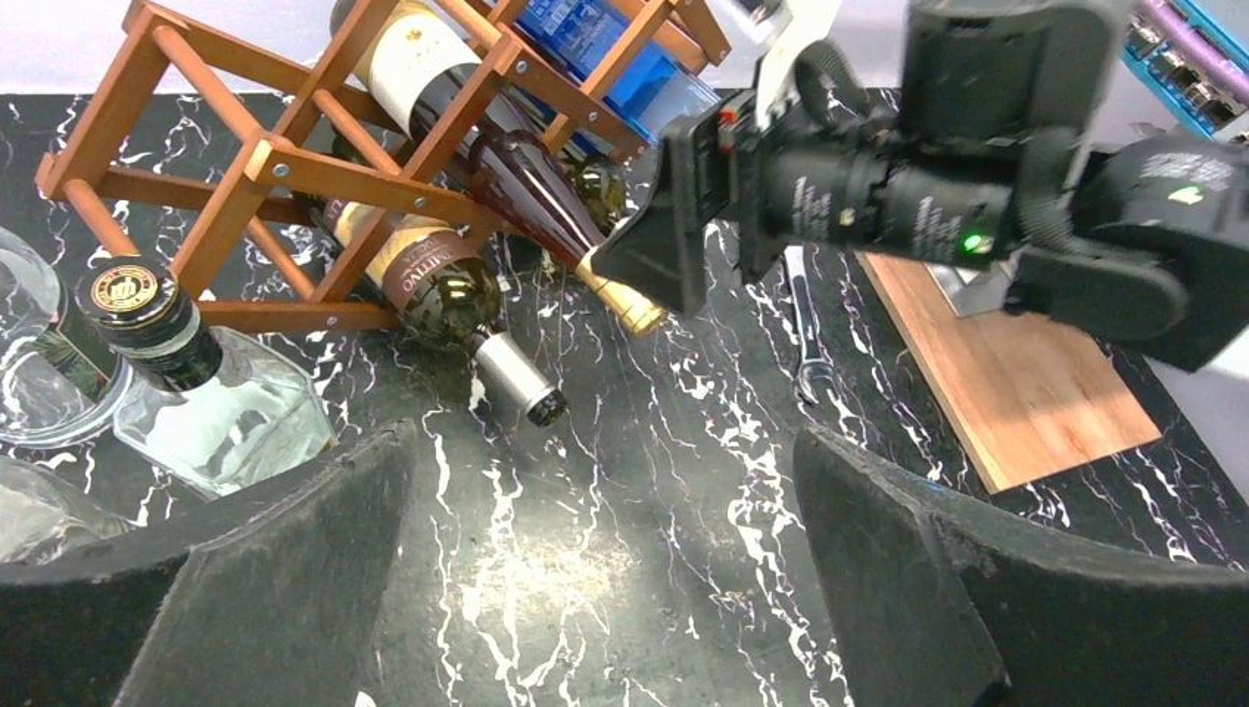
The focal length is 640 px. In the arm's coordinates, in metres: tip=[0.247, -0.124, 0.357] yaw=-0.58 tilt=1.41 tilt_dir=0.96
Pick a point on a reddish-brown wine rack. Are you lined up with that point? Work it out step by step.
Reddish-brown wine rack: pixel (80, 177)
Spot straight below the gripper: (505, 629)
Gap right in the image ~ -0.268 m
Gap up in the image ~ 0.207 m
Image right, in the arm's axes = (cos(yaw), sin(yaw)) = (cos(-0.58), sin(-0.58)) = (0.836, -0.548)
Image up, in the arm's axes = (-sin(yaw), cos(yaw)) = (0.548, 0.836)
Move = gap right * image right + gap up * image up = -0.268 * (0.836, -0.548) + 0.207 * (0.548, 0.836) = (-0.111, 0.320) m
Target = tip + move = (0.247, -0.124) + (-0.111, 0.320) = (0.136, 0.196) m
Distance to move = sqrt((-0.111)**2 + 0.320**2) = 0.339 m
Lined up (within 0.02 m)? 0.339 >= 0.02, so no
